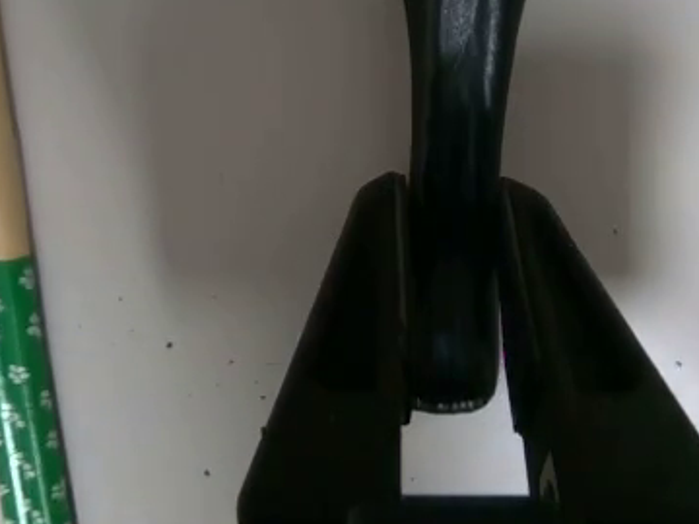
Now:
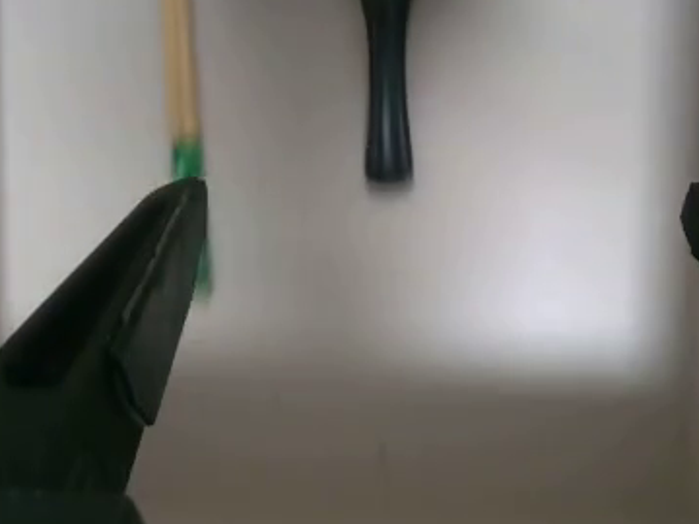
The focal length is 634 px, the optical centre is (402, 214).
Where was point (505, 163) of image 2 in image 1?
[671, 298]
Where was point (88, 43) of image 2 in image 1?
out of view
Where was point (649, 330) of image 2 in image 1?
out of view
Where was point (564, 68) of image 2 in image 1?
out of view
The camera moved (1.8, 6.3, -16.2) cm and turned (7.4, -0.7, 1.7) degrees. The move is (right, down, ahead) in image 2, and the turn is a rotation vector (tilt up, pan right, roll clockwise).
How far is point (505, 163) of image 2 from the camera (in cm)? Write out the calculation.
Match in image 1: (671, 298)
Lens distortion: small
Corrected for the turn = (671, 298) rotated by (-7.4, 0.7, -1.7) degrees = (691, 375)
Parallax in y = 375 - 163 = 212 px
Pixels from centre = 375 - 214 = 161 px
Depth = (focal length · move down - pixels from centre · move ahead) / parallax = (634 · 6.3 - 161 · (-16.2)) / 212 = (3994.2 - (-2608.2)) / 212 = 6602.4 / 212 = 31.1 cm
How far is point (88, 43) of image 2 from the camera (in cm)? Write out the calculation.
Match in image 1: out of view, so can't triangulate
Estimated depth ≈ 29.5 cm
